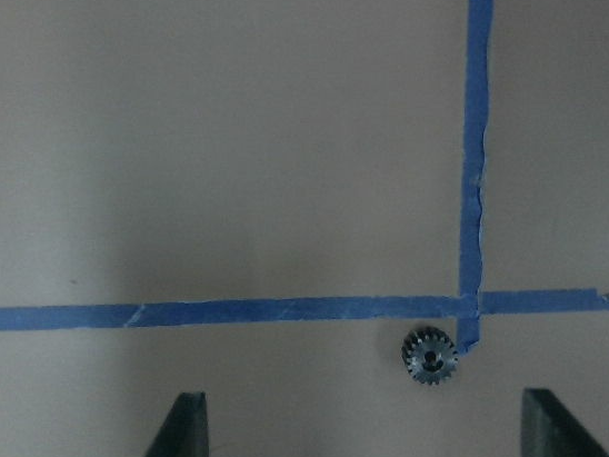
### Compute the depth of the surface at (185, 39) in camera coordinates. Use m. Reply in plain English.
The camera sees the surface at (185, 39) at a depth of 0.200 m.

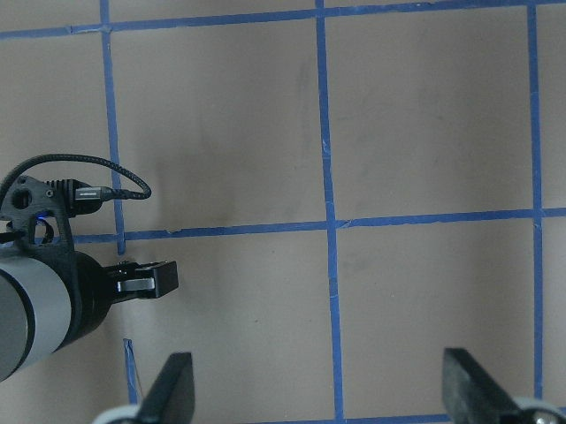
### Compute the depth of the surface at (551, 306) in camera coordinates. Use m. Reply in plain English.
The camera sees the surface at (551, 306) at a depth of 0.479 m.

